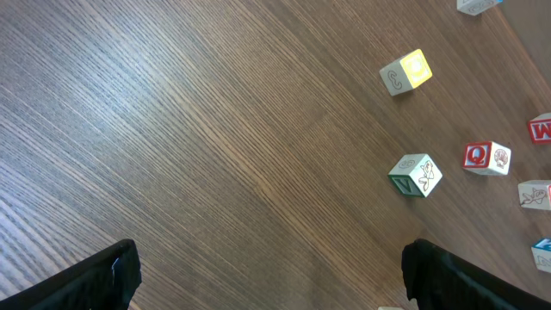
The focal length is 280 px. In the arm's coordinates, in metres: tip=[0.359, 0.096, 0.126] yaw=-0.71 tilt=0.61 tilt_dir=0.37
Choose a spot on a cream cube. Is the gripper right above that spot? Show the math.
Cream cube: at (416, 175)
Spot straight below the gripper: (219, 208)
Offset right in the image ≈ 0.175 m
Offset up in the image ≈ 0.031 m
Image right, in the arm's axes = (cos(yaw), sin(yaw)) = (cos(-0.71), sin(-0.71)) = (0.758, -0.652)
Image up, in the arm's axes = (-sin(yaw), cos(yaw)) = (0.652, 0.758)
Move = offset right · image right + offset up · image up = 0.175 · (0.758, -0.652) + 0.031 · (0.652, 0.758) = (0.153, -0.091) m
Target = tip + move = (0.359, 0.096) + (0.153, -0.091) = (0.512, 0.005) m
Length of the move = √(0.153² + (-0.091)²) = 0.178 m
Lined up (within 0.02 m)? 0.178 ≥ 0.02, so no
